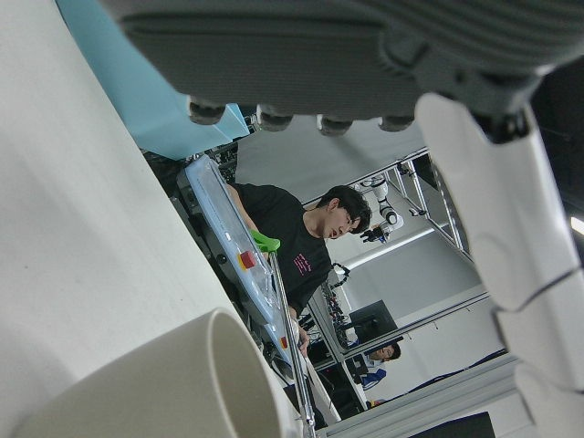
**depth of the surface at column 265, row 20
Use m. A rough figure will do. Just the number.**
0.07

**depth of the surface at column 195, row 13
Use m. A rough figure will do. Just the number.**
0.07

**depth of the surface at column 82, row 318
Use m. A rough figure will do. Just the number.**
0.22

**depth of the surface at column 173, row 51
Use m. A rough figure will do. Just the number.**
0.08

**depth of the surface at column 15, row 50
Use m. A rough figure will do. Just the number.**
0.28

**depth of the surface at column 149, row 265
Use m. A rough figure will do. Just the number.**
0.33

